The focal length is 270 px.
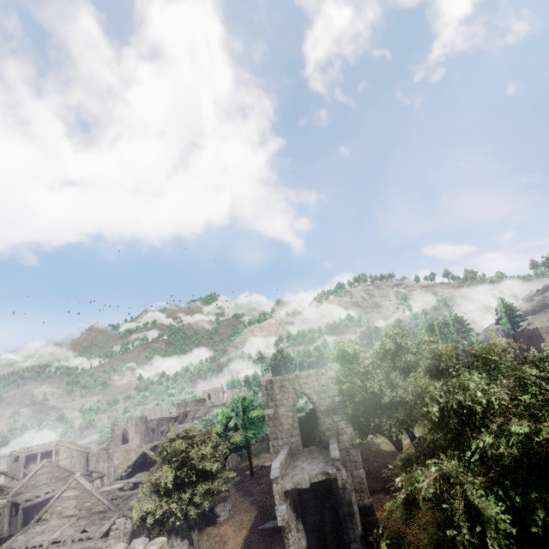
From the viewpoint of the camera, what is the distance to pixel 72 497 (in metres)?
24.1

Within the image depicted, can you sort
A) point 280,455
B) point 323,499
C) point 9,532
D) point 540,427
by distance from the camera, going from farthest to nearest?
point 9,532 > point 323,499 > point 280,455 > point 540,427

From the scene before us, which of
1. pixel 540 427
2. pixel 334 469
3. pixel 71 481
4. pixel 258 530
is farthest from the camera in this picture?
pixel 71 481

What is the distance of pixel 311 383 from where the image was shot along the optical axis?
68.1ft

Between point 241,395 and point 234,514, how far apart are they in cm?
1107

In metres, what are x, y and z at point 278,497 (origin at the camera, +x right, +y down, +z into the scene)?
(0.19, 11.21, 13.77)

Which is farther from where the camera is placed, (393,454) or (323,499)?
(393,454)

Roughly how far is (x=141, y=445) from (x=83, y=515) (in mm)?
32745

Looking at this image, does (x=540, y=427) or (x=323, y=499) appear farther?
(x=323, y=499)

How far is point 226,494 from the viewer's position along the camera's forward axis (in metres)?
26.5

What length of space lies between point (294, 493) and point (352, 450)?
4.74m

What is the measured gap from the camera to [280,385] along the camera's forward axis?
2106cm

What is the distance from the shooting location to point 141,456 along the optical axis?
3409 cm

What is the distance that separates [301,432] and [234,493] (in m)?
9.43

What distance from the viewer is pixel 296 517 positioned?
16.3 m

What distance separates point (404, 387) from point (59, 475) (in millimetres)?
49551

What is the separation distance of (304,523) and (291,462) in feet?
13.1

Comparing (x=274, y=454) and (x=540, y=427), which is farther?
(x=274, y=454)

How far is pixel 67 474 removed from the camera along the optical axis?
40000 mm

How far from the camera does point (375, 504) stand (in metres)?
20.1

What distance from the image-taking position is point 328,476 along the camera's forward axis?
14.6 metres

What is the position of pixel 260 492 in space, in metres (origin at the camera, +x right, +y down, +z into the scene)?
(-1.30, 19.98, 25.12)

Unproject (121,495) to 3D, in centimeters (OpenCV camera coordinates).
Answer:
(-1536, 2215, 2753)
